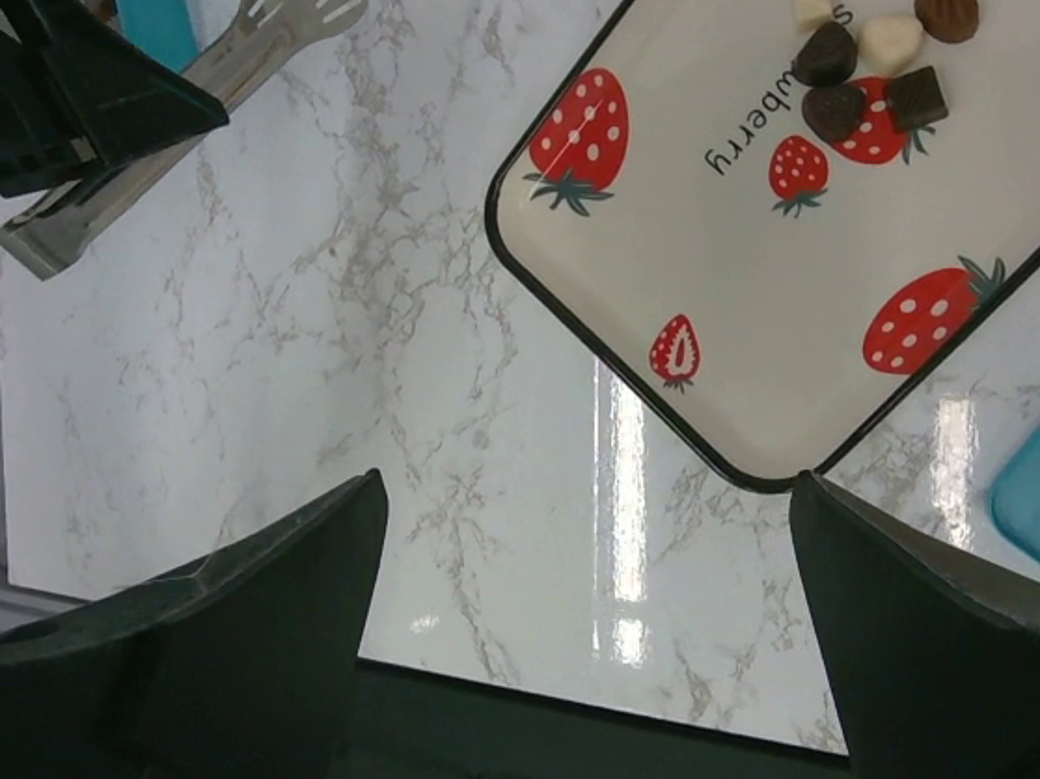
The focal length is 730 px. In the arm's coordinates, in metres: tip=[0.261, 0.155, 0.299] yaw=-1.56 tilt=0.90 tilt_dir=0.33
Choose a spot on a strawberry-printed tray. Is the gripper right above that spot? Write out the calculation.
Strawberry-printed tray: pixel (768, 276)
Going straight down, the gripper lands at: (774, 410)
Error right in the picture ≈ -0.003 m
Error up in the picture ≈ 0.076 m
Picture right, in the arm's axes = (cos(yaw), sin(yaw)) = (cos(-1.56), sin(-1.56)) = (0.011, -1.000)
Picture up, in the arm's axes = (-sin(yaw), cos(yaw)) = (1.000, 0.011)
Move = error right × picture right + error up × picture up = -0.003 × (0.011, -1.000) + 0.076 × (1.000, 0.011) = (0.076, 0.004) m
Goal = tip + move = (0.261, 0.155) + (0.076, 0.004) = (0.337, 0.159) m
Length of the move = √(0.076² + 0.004²) = 0.076 m
Lined up (within 0.02 m)? 0.076 ≥ 0.02, so no
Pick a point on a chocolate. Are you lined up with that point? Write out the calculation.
Chocolate: pixel (945, 0)
Going straight down, the gripper lands at: (774, 410)
Error right in the picture ≈ 0.087 m
Error up in the picture ≈ 0.207 m
Picture right, in the arm's axes = (cos(yaw), sin(yaw)) = (cos(-1.56), sin(-1.56)) = (0.011, -1.000)
Picture up, in the arm's axes = (-sin(yaw), cos(yaw)) = (1.000, 0.011)
Move = error right × picture right + error up × picture up = 0.087 × (0.011, -1.000) + 0.207 × (1.000, 0.011) = (0.208, -0.085) m
Goal = tip + move = (0.261, 0.155) + (0.208, -0.085) = (0.469, 0.070) m
Length of the move = √(0.208² + (-0.085)²) = 0.225 m
Lined up (within 0.02 m)? 0.225 ≥ 0.02, so no
